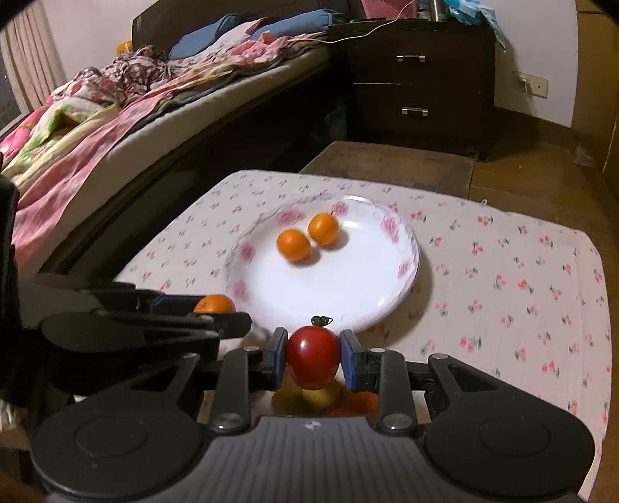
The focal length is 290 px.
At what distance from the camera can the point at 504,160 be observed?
2.821 ft

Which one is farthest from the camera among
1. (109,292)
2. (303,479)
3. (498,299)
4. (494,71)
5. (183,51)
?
(183,51)

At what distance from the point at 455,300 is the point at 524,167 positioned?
974 millimetres

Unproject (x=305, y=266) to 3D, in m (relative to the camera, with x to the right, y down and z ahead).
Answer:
(-0.007, -0.003, 0.299)

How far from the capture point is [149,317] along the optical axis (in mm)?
127

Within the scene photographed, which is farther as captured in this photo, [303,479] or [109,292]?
[109,292]

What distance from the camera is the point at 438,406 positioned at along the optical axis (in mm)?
70

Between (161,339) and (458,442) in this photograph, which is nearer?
(458,442)

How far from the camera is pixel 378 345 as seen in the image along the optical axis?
0.229 metres

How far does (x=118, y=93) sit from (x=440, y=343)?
2.800 feet

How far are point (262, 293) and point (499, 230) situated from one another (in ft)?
0.891

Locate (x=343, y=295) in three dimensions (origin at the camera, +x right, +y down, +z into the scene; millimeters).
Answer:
(29, 25, 264)

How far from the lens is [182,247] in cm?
37.1

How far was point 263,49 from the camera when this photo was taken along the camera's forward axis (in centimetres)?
61.3

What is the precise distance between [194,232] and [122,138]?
0.214 m

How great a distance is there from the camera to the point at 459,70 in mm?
668

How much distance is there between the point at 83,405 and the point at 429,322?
244 mm

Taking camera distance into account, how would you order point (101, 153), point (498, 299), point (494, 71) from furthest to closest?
point (494, 71), point (101, 153), point (498, 299)

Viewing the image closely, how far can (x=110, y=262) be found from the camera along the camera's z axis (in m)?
0.368

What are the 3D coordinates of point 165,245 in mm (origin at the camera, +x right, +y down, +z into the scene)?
(-212, -33, 379)

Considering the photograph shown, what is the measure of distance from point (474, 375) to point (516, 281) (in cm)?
22.4

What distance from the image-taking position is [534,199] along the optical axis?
69.3 centimetres

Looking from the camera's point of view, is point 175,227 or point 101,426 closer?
point 101,426
